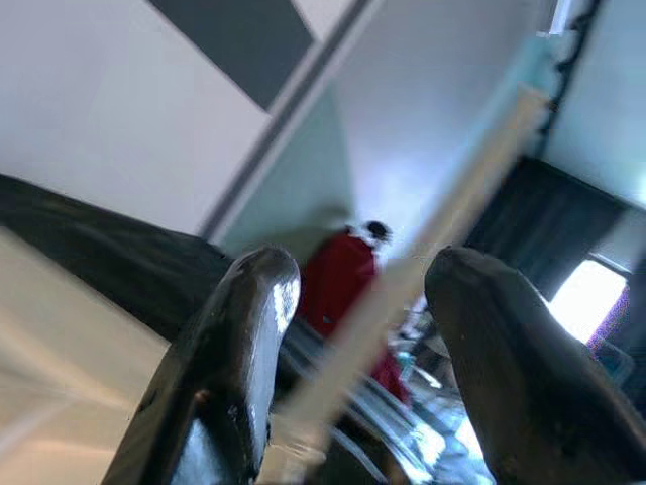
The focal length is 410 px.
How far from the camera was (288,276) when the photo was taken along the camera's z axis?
0.302 feet

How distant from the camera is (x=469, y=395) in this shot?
8.0 centimetres

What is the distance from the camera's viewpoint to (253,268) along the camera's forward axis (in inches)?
3.23

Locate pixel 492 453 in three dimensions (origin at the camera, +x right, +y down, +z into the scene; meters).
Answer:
(0.029, 0.037, 0.072)

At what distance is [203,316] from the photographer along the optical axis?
6.9 cm

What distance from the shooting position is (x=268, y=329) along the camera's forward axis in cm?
7.5

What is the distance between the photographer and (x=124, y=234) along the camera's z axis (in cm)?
79.7

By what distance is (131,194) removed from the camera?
0.854 m

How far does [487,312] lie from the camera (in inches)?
2.84

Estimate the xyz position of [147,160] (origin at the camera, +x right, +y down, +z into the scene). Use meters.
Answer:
(-0.363, -0.165, 0.838)

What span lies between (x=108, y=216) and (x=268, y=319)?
877mm

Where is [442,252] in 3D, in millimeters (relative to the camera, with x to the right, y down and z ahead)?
(28, 3, 100)

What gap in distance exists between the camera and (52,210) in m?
0.766
